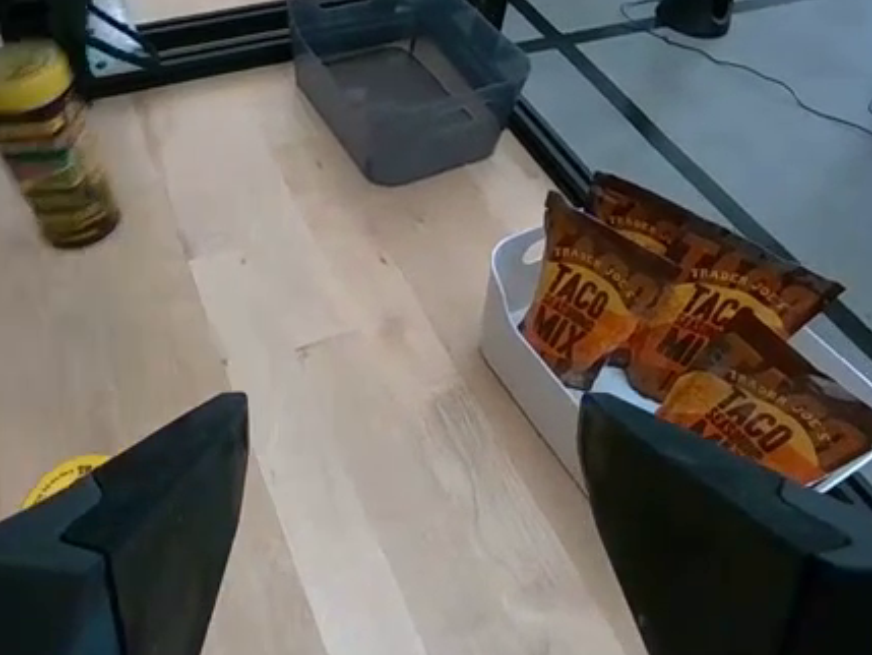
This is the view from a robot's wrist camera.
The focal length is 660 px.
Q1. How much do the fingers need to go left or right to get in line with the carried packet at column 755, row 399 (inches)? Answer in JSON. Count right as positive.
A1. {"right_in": 7.3}

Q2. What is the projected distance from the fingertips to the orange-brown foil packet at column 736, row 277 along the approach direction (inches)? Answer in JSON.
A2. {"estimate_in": 9.1}

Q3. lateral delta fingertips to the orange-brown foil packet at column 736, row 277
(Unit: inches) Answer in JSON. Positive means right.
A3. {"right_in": 7.6}

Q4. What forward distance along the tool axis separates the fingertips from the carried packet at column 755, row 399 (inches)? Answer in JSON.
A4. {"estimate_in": 7.2}

